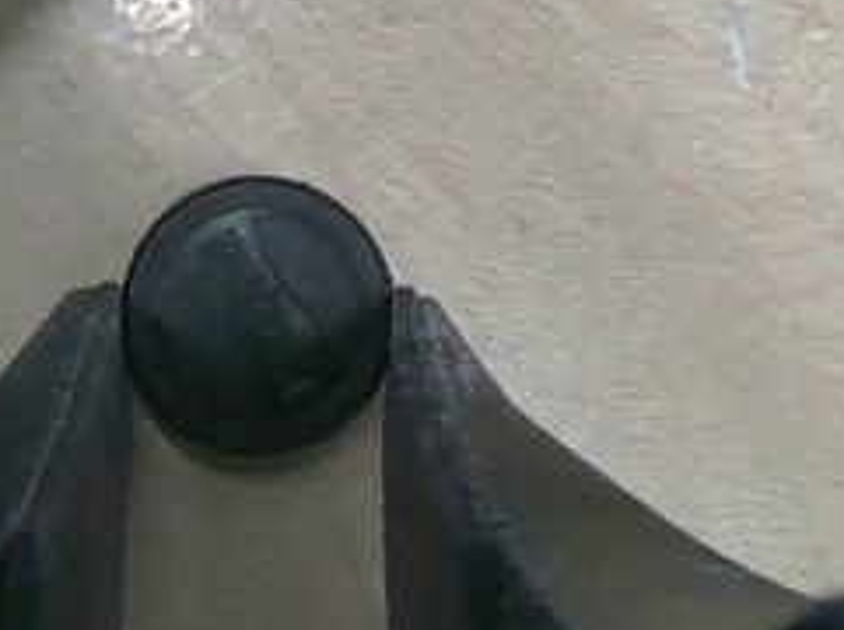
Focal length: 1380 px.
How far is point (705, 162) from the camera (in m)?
0.160
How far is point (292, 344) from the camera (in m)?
0.145
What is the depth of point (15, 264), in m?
0.152
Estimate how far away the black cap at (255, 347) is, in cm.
14.8
